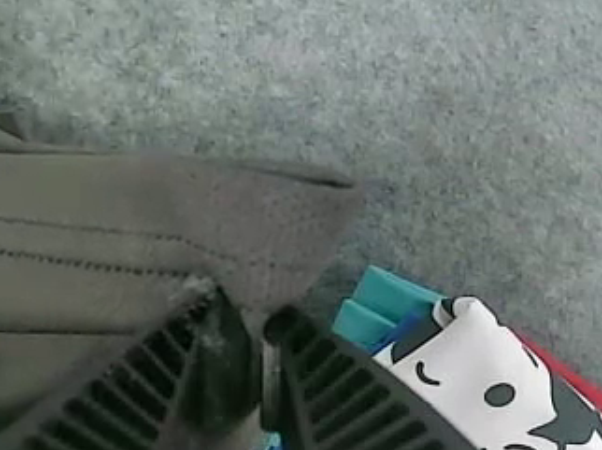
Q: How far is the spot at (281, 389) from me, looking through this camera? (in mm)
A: 121 mm
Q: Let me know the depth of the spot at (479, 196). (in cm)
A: 39.2 cm
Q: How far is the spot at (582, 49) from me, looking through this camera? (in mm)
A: 425 mm
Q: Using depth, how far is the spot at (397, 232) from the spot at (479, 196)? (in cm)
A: 4.7 cm
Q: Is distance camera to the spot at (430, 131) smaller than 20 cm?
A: no
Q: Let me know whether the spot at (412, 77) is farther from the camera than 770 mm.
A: no
